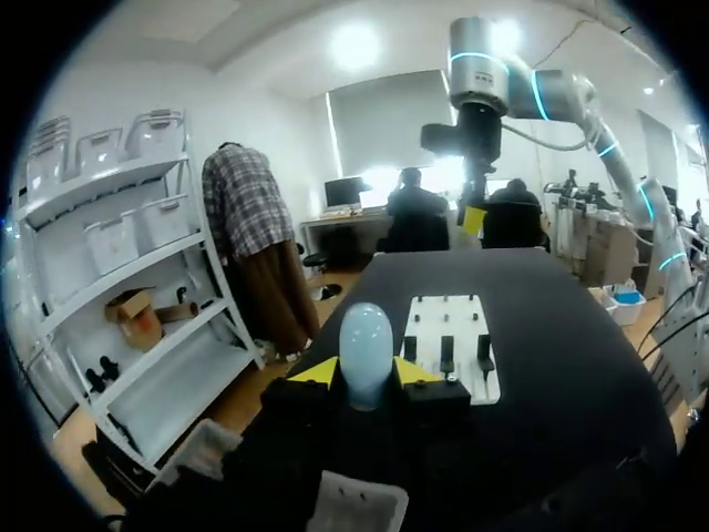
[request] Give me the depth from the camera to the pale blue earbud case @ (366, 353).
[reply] 4.0 inches.
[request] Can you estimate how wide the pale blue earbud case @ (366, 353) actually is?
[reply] 1.0 inches.
